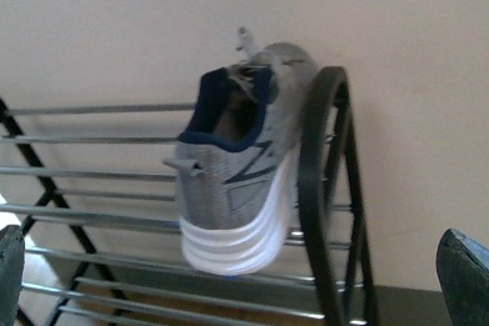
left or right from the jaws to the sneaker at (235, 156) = Right.
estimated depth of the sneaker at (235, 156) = 335 millimeters.
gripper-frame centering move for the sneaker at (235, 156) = Right by 22 millimeters, then down by 113 millimeters.
